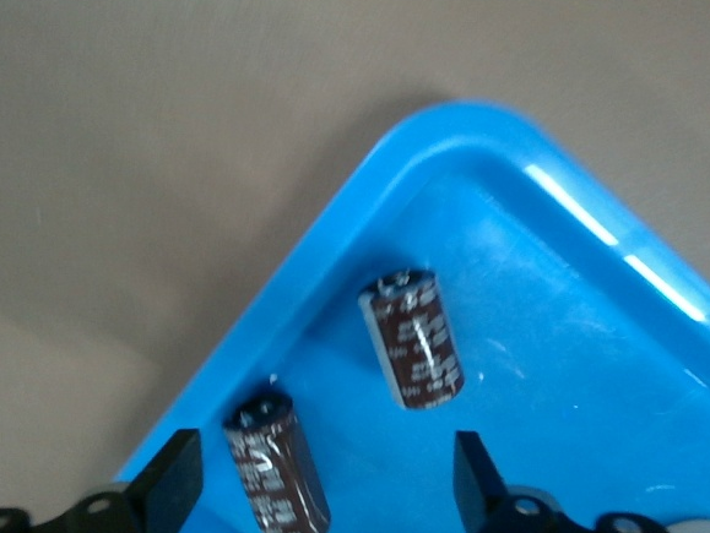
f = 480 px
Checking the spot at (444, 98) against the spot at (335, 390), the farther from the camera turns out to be the spot at (335, 390).
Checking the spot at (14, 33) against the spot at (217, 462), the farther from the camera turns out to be the spot at (217, 462).
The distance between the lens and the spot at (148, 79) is 17.5 cm.
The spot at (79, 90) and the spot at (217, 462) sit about 16.4 cm from each other.
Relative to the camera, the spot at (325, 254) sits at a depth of 15.5 cm.
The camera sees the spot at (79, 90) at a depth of 17.7 cm.
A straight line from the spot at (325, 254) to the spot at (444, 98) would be 7.3 cm long.
